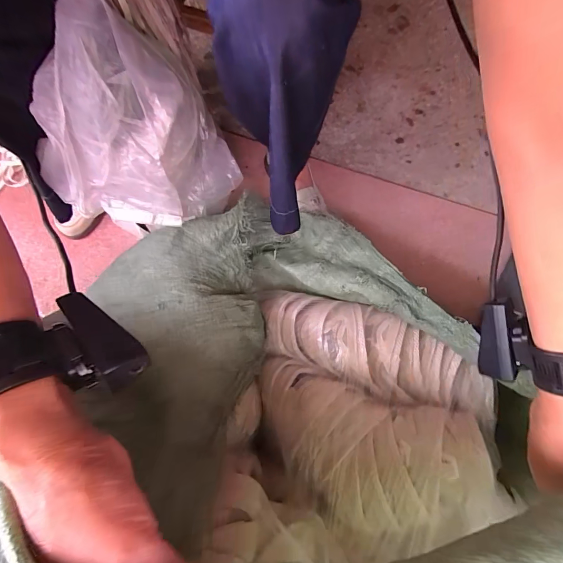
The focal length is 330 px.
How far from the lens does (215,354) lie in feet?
1.383

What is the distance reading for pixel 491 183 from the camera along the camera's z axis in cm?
63.2

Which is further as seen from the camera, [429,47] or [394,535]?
[429,47]

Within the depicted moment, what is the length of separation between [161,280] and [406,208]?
47.4 centimetres

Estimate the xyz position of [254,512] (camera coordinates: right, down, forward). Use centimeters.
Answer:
(-2.7, 23.3, 32.8)

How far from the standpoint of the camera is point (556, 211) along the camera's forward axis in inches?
7.47

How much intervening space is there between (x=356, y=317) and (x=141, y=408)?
30.0 centimetres

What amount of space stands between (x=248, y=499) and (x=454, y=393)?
0.930 ft

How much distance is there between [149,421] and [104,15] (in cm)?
44.7

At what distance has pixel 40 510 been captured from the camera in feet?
0.465

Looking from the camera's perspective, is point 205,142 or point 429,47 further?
point 429,47

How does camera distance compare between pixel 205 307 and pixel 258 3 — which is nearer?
pixel 258 3

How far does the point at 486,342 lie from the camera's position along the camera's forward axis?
0.936 ft

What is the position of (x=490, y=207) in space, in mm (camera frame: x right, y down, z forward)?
(400, -141, 627)

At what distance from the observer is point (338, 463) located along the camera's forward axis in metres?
0.412

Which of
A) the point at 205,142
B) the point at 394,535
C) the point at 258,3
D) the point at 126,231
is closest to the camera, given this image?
the point at 258,3

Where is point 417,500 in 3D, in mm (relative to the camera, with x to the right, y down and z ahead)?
(163, 263, 385)

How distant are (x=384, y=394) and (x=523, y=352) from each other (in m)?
0.208

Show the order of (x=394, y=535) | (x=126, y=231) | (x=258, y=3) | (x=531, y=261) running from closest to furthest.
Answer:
(x=531, y=261) < (x=258, y=3) < (x=394, y=535) < (x=126, y=231)

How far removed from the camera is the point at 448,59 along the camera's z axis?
71.3 centimetres

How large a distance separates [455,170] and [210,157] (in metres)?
0.486

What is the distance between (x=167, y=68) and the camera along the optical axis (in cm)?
44.4

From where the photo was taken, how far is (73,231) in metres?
0.680
